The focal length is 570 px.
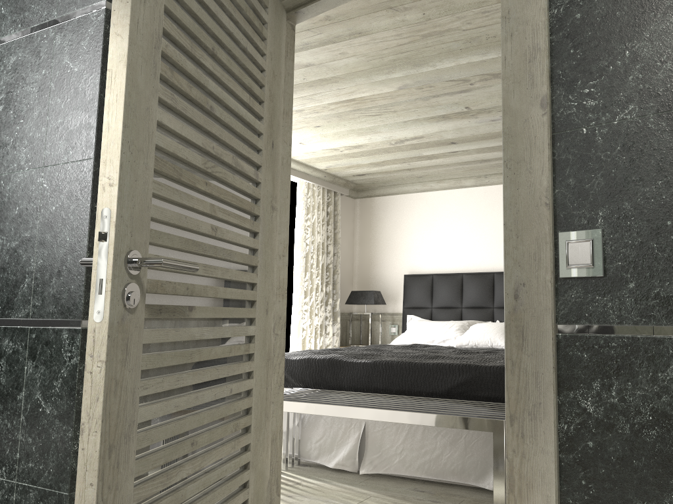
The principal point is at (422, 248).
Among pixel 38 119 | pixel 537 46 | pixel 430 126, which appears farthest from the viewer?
pixel 430 126

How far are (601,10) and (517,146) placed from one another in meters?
0.44

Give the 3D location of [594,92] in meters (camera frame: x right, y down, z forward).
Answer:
(0.48, -0.43, 1.61)

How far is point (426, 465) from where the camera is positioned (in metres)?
3.79

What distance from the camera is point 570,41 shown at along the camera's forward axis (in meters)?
1.67

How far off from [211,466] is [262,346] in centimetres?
50

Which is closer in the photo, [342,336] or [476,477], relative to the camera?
[476,477]

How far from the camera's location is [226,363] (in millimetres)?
1977

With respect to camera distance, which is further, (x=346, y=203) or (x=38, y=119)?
(x=346, y=203)

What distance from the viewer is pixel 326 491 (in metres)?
3.62

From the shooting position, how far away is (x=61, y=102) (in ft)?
6.84

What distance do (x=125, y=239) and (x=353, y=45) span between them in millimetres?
2568

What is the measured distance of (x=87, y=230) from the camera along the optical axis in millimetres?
1936

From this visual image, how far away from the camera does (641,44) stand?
154 cm

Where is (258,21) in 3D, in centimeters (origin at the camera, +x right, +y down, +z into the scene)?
(-64, -88, 223)

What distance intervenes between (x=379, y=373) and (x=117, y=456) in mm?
2796

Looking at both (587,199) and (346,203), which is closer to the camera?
(587,199)

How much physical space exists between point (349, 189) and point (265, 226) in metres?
5.35

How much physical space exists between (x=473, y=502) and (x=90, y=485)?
2.57m

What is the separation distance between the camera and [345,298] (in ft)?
24.8

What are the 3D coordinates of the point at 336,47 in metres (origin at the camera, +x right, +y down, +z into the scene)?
(-0.55, -1.27, 3.64)

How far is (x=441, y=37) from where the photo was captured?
3.50m

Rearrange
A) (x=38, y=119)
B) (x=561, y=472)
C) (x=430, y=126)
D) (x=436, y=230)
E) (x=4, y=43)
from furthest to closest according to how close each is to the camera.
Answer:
(x=436, y=230) → (x=430, y=126) → (x=4, y=43) → (x=38, y=119) → (x=561, y=472)
